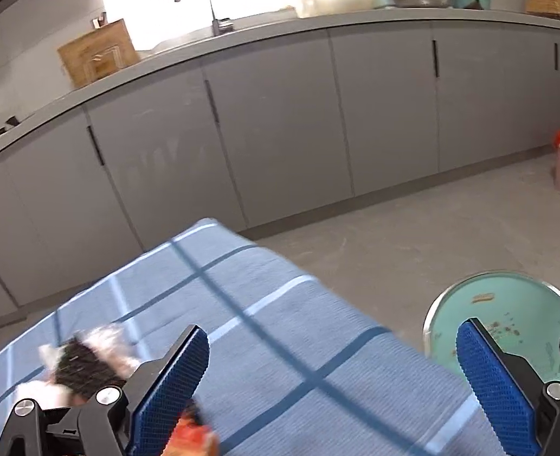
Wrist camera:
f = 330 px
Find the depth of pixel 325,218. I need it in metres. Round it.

1.32 metres

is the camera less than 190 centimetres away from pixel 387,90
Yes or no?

yes

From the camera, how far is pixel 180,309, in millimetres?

347 millimetres

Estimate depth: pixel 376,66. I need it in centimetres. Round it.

103 centimetres

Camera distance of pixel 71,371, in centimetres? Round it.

18 centimetres

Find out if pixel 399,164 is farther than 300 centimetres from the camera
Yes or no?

no

